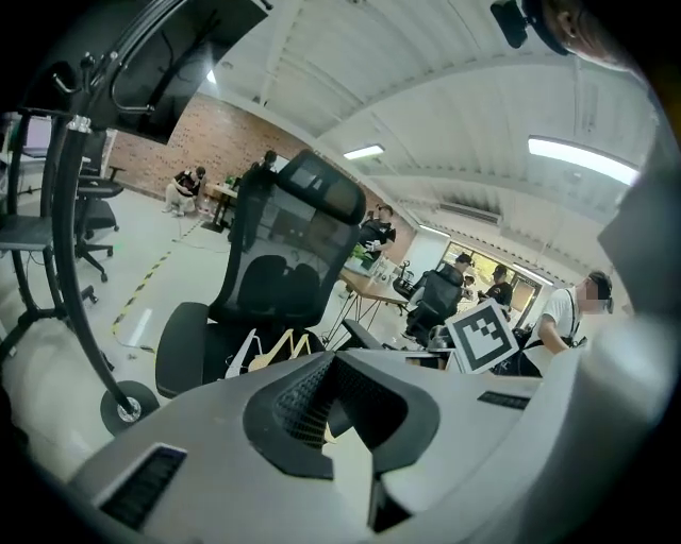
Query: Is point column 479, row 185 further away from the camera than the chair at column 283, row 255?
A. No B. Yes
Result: B
